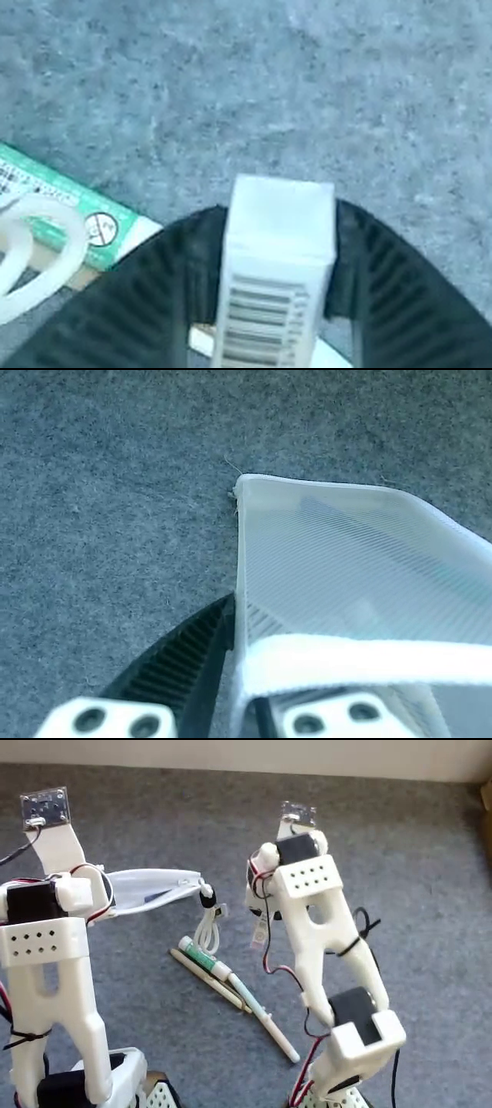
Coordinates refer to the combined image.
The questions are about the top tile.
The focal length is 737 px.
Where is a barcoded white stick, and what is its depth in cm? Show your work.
Location: (263, 332)
Opposite edges: (214, 326), (314, 338)
Apparent size = √((314 − 214)² + (338 − 326)²) = 101 px
True size ≈ 1.7 cm
Distance from the camera = focal length × true size ÷ apparent size = 737 × 1.7 ÷ 101 = 12.4 cm
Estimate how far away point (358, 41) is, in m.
0.21
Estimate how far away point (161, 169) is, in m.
0.22
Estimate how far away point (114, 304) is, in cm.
10.0
